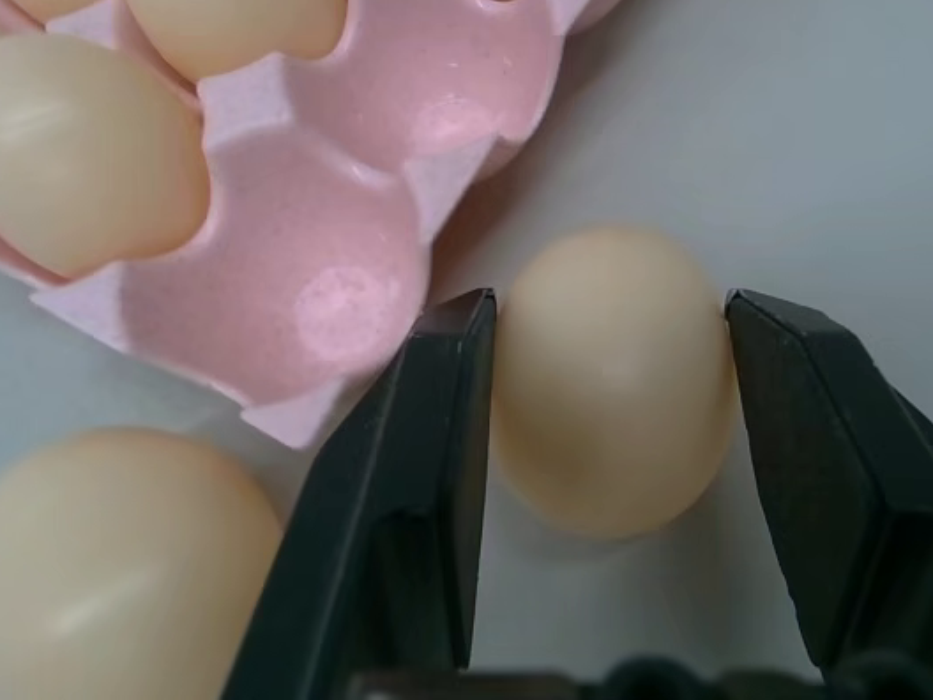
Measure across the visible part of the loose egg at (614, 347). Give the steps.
True size ≈ 4.6 cm
Edges: (614, 227), (614, 538)
Apparent size = 538 − 227 = 311 px
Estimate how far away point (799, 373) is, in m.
0.077
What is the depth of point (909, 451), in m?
0.067
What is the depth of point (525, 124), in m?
0.131
